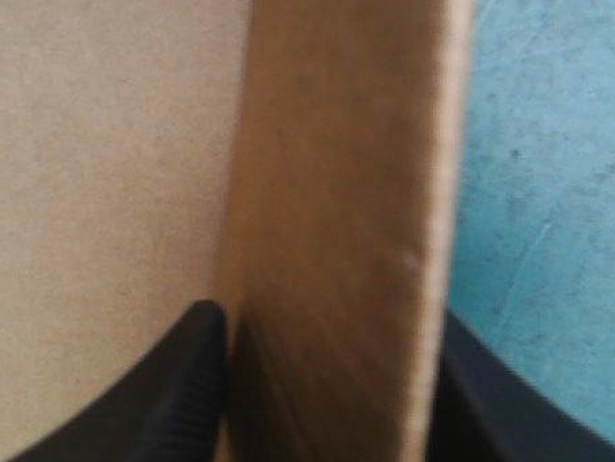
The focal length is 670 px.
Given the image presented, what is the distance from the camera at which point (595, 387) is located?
16.7 cm

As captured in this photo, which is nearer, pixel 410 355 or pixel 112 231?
pixel 410 355

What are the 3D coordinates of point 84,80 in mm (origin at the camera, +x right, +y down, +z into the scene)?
(-56, -38, 167)

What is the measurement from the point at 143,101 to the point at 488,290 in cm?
9.7

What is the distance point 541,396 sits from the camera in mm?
89

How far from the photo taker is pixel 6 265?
0.178 m

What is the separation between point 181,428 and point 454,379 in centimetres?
3.7

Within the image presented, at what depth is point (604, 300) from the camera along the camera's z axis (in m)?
0.162

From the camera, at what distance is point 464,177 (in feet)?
0.526

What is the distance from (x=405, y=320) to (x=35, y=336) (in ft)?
0.417

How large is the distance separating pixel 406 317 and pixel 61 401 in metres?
0.128

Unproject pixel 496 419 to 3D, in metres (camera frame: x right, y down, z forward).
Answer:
(0.023, 0.022, 0.083)

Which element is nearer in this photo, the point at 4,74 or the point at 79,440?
the point at 79,440

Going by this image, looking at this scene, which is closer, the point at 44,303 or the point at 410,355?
the point at 410,355

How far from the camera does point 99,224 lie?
17.4 centimetres

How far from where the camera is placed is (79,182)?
6.77 inches

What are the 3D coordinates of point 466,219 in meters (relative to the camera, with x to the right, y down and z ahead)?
(0.038, -0.003, 0.162)

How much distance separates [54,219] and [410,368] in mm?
119

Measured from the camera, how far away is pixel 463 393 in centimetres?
9.0

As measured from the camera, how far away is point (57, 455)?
0.075 metres

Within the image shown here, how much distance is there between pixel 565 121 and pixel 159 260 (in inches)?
4.13
